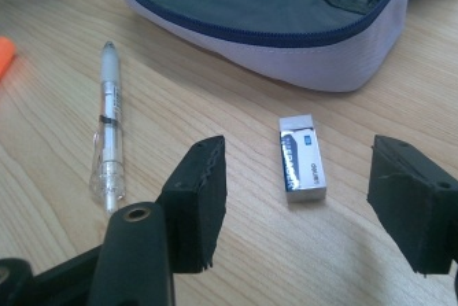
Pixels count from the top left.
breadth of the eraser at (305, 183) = 1.7 centimeters.
